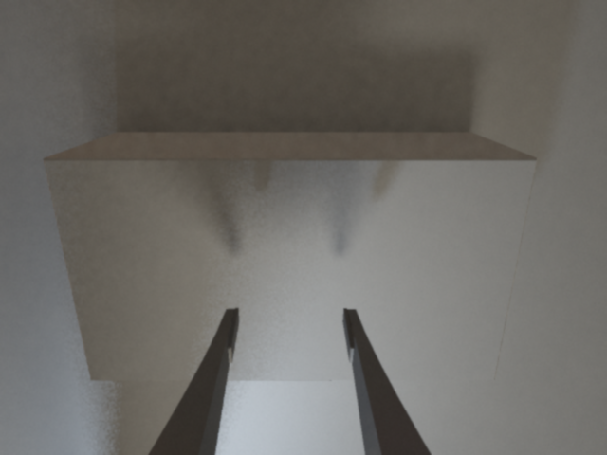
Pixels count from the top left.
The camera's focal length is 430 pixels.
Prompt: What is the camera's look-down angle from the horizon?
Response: 69°

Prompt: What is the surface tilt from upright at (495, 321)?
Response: 90°

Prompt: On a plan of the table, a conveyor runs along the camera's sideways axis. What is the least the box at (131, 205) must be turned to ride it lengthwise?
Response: 0°

